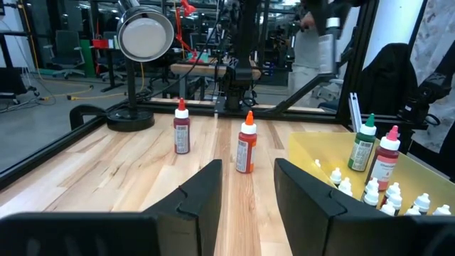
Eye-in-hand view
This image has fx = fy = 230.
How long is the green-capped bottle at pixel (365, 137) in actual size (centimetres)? ~12.2 centimetres
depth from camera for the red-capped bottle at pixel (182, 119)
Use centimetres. ~48.1 centimetres
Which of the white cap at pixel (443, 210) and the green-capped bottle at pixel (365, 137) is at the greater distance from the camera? The green-capped bottle
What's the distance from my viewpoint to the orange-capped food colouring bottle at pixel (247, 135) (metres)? ~0.422 metres
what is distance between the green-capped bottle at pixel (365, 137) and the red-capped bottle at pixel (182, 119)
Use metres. ~0.373 metres
